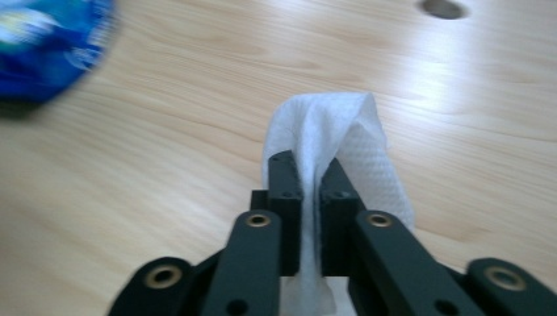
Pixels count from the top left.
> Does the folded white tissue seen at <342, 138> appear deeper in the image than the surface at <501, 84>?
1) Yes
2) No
2
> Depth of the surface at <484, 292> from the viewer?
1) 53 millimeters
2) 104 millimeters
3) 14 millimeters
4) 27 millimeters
1
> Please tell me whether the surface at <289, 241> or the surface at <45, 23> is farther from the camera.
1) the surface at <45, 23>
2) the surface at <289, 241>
1
